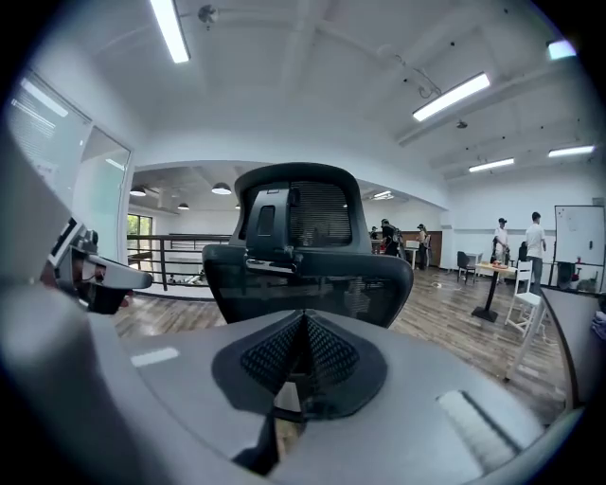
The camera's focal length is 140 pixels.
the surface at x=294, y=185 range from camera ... 25.7 centimeters
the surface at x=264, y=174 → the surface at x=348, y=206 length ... 17.6 centimeters
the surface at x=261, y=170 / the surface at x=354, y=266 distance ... 25.8 centimeters
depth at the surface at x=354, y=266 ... 26.4 centimeters
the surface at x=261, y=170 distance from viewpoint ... 25.6 centimeters
